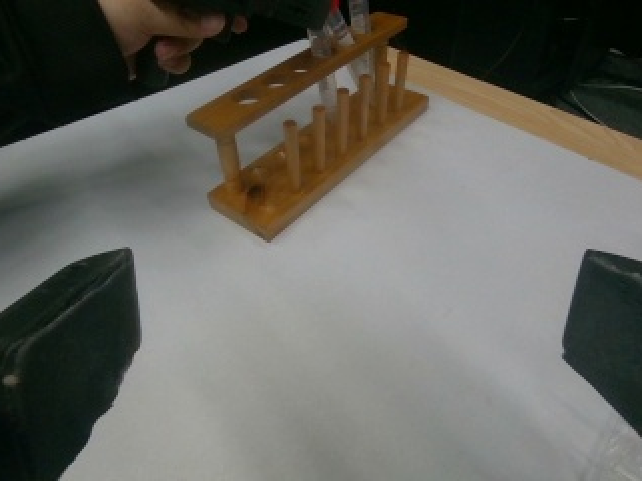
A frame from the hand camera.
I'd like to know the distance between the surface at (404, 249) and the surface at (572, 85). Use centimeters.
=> 163.7
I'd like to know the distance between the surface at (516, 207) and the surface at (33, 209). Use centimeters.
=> 39.8
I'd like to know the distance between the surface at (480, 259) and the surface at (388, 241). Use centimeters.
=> 6.5
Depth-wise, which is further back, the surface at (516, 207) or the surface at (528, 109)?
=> surface at (528, 109)
